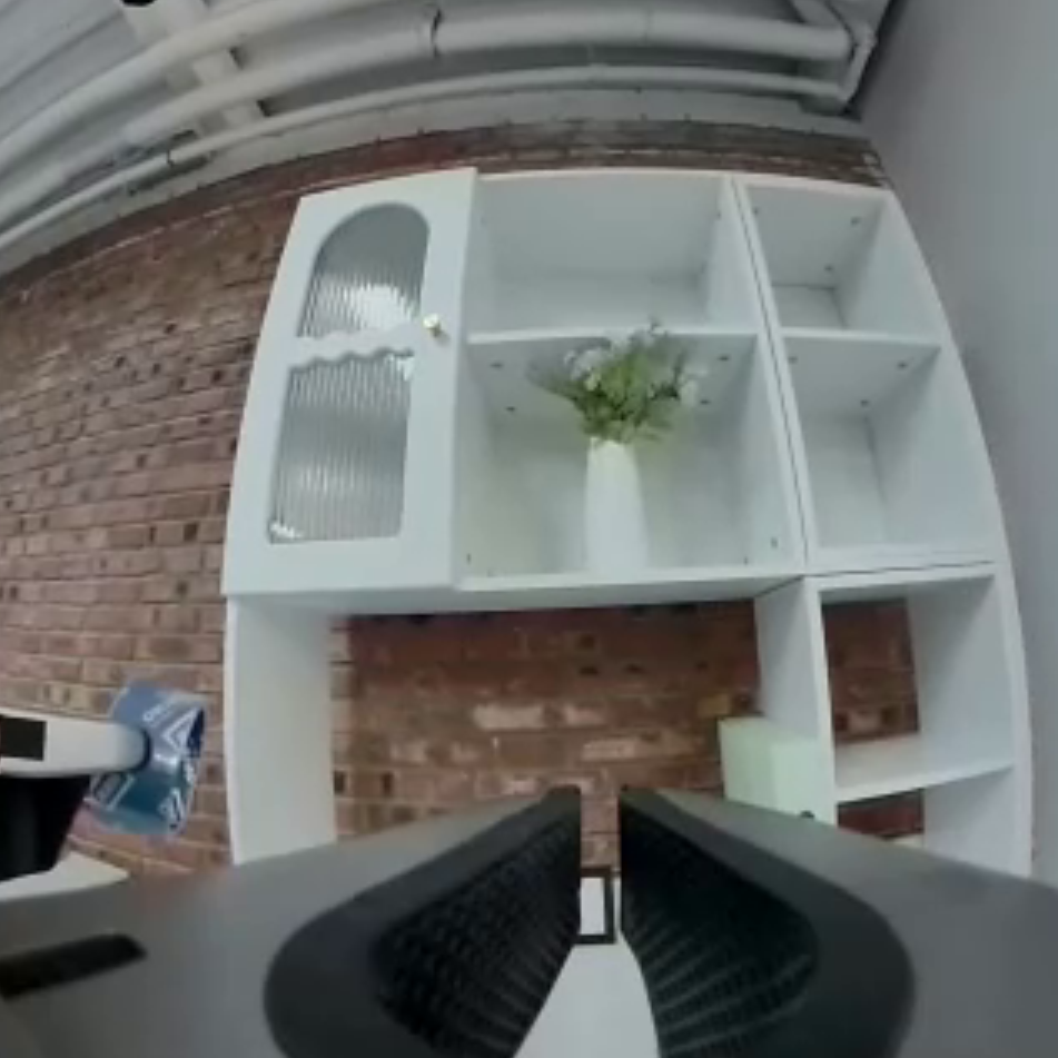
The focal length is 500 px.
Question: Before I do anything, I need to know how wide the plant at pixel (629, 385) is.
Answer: 16.0cm

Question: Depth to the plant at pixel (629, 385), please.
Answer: 60.2cm

